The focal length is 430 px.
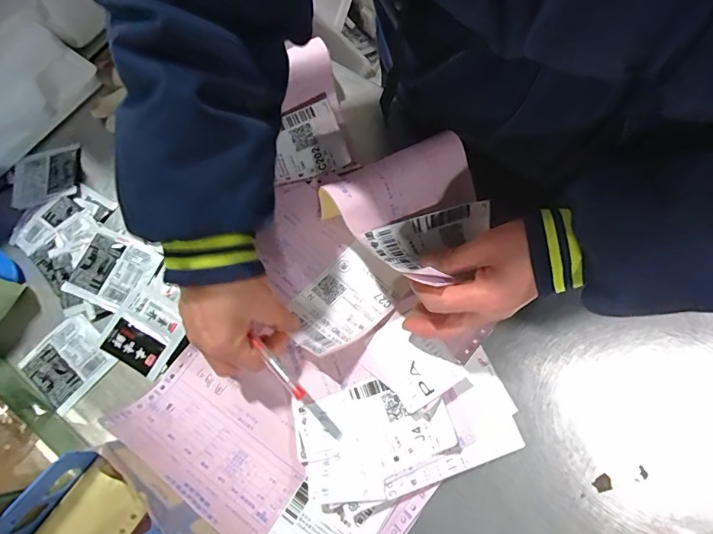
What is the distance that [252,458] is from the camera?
384 mm

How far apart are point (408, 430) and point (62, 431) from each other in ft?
1.04

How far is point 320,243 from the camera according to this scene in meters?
0.44

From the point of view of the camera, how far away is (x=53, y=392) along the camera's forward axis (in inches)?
15.98

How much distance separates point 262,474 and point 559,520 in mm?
259

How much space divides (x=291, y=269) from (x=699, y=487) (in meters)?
0.41

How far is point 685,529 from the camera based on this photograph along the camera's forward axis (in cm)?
35.5

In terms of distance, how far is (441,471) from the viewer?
37.0 centimetres

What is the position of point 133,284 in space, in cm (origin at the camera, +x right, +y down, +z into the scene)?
(-22.6, 1.7, 43.3)

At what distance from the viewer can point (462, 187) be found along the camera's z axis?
0.40 metres

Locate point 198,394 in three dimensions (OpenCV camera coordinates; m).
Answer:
(-0.149, 0.121, 0.404)

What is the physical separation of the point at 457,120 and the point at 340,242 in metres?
0.16

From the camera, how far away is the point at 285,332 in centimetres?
37.2

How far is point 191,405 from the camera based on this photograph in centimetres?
39.9

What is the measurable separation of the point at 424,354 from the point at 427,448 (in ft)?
0.27

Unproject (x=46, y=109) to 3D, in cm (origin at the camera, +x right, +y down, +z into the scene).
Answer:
(-33.8, -17.1, 46.5)

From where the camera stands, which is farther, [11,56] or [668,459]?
[11,56]

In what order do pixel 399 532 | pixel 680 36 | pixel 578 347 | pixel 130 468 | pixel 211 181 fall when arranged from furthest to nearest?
pixel 578 347 → pixel 399 532 → pixel 130 468 → pixel 211 181 → pixel 680 36

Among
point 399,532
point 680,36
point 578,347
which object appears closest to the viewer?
point 680,36

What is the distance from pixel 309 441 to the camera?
374 mm

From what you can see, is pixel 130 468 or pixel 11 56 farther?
pixel 11 56

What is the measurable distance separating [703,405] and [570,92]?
12.41 inches

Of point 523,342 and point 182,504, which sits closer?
point 182,504
